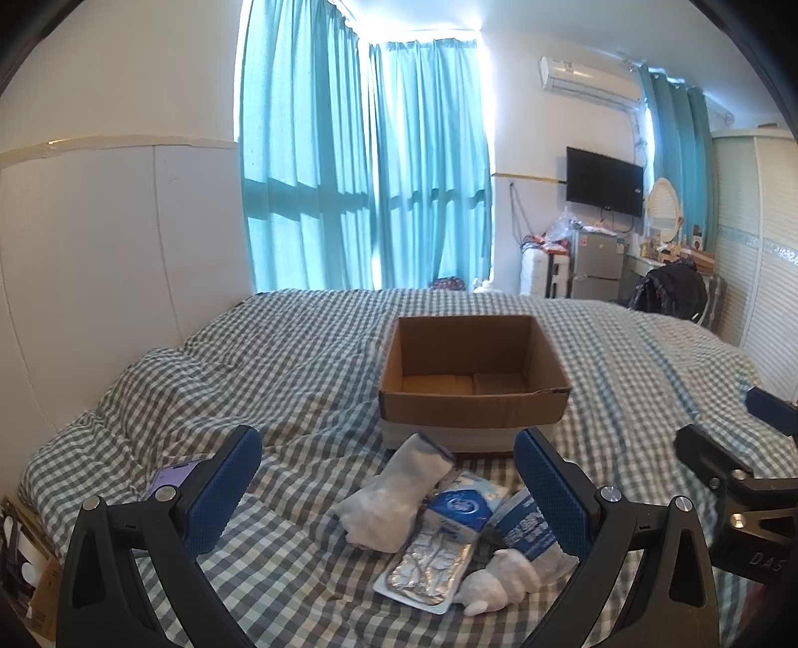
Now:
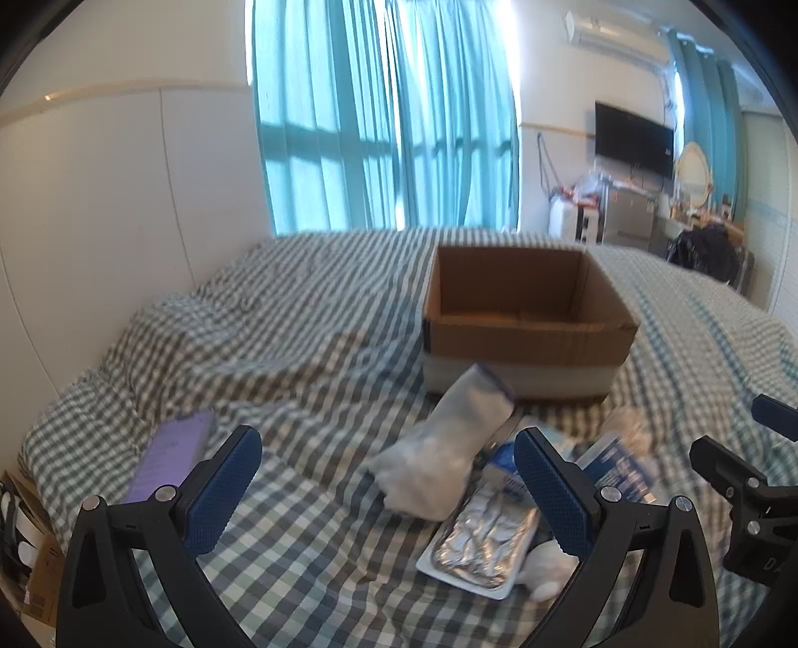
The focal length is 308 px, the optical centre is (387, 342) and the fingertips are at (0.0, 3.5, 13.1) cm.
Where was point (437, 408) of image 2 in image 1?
[388, 465]
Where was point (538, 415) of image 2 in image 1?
[483, 467]
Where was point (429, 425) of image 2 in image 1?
[381, 479]
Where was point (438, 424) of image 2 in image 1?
[388, 478]
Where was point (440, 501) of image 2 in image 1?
[390, 537]
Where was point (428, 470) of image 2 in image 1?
[379, 514]
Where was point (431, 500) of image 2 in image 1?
[382, 536]
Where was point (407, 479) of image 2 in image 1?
[363, 520]
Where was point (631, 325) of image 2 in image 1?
[563, 388]
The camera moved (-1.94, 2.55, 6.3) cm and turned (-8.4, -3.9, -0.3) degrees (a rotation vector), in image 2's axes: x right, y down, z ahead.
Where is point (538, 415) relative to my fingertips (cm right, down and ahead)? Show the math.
In image 1: (483, 467)
Lens distortion: too large to triangulate
Depth: about 29.7 cm
Right of the camera: about 16.3 cm
Down from the camera: about 7.9 cm
From the fingertips = (right, down, depth) - fingertips = (16.3, 7.9, 29.7) - (0.0, 3.5, 13.1) = (16.3, 4.4, 16.6) cm
Between the fingers? no
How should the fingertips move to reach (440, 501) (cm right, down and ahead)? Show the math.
In image 1: (390, 537)
Lens distortion: too large to triangulate
Depth: about 19.8 cm
Right of the camera: about 3.8 cm
Down from the camera: about 11.4 cm
From the fingertips = (right, down, depth) - fingertips = (3.8, 11.4, 19.8) - (0.0, 3.5, 13.1) = (3.8, 7.9, 6.7) cm
Between the fingers? no
